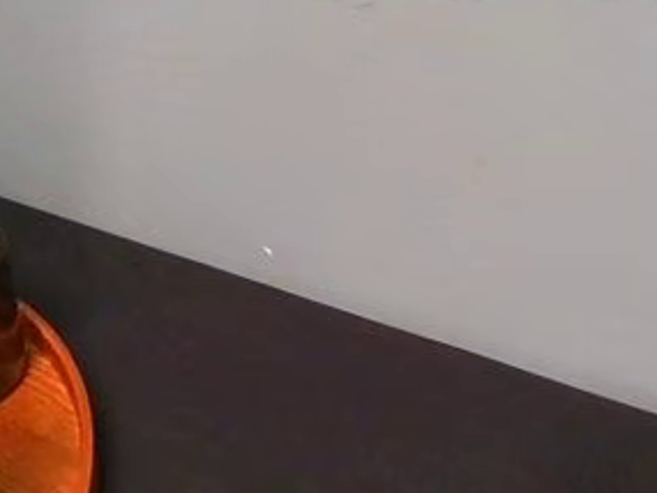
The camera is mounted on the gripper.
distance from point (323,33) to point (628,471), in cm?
Approx. 22.4 cm.
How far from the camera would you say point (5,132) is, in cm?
Approx. 52.6 cm.
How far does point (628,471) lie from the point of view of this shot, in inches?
Approx. 14.0 in.
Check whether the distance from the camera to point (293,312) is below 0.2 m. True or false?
False.
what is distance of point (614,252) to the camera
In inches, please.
Approx. 14.8 in.
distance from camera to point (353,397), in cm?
Approx. 38.9 cm.
